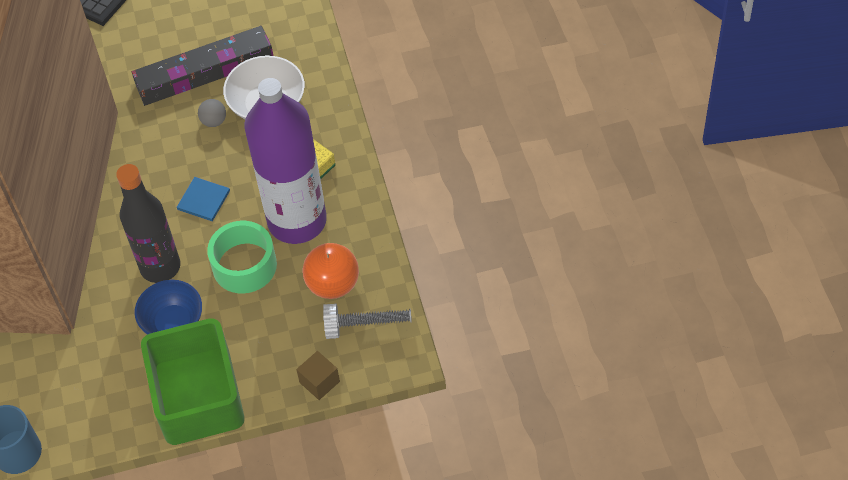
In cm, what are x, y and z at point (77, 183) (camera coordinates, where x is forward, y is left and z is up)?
(227.8, 48.9, 8.0)

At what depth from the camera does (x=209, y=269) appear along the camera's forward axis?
2.322m

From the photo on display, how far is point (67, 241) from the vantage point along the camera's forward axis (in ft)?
7.340

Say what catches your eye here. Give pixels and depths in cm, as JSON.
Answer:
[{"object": "bottle", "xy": [285, 165], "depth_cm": 217.6}, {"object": "bin", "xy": [192, 381], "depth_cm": 222.1}]

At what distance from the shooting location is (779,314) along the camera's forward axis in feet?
9.792

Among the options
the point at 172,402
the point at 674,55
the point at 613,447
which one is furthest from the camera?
the point at 674,55

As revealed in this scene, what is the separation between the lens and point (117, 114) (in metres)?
2.481

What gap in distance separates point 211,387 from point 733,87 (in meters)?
1.305

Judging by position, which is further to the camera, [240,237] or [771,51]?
[771,51]

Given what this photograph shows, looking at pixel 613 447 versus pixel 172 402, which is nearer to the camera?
pixel 172 402

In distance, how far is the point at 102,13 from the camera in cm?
257.7

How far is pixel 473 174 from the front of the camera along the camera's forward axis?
3188 mm

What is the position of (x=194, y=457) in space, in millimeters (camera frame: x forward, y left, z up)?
(2884, 410, -389)

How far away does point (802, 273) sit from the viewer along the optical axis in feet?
9.940

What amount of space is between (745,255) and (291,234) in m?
1.089

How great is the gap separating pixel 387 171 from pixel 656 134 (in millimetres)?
542

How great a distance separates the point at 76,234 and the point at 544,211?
44.12 inches

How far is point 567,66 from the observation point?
130.85 inches
